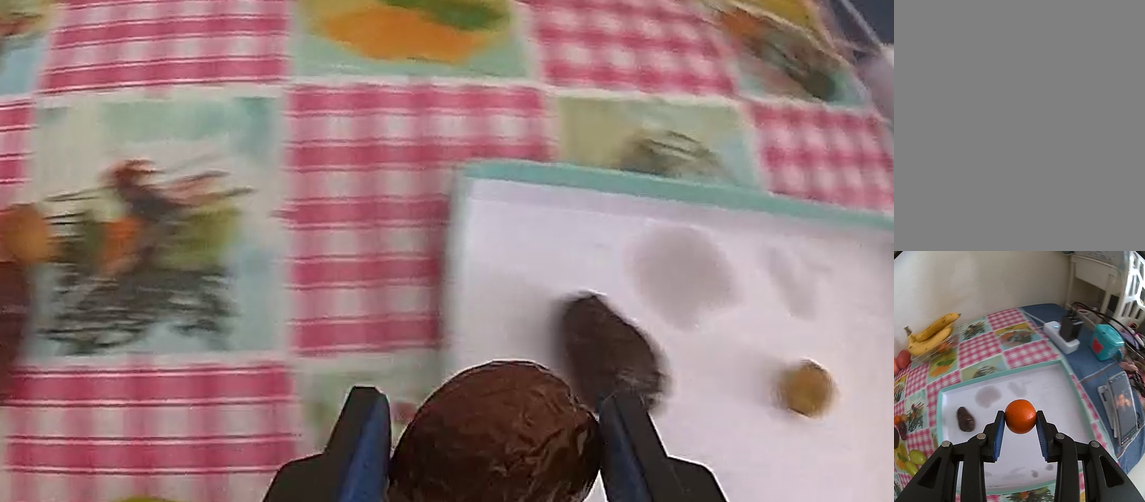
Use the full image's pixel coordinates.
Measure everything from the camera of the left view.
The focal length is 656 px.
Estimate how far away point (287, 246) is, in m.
0.261
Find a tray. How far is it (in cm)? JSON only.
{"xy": [701, 204], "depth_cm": 30.2}
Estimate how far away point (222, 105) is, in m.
0.275
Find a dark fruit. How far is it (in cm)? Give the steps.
Location: (607, 352)
Edges: (558, 303), (653, 411)
Span in pixels = √((653 − 558)² + (411 − 303)²) = 144 px
True span ≈ 5.8 cm
Distance = focal length × true span ÷ span in pixels = 656 × 5.8 ÷ 144 = 26.4 cm
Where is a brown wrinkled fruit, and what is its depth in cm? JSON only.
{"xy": [493, 471], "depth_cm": 10.9}
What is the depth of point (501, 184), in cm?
27.9
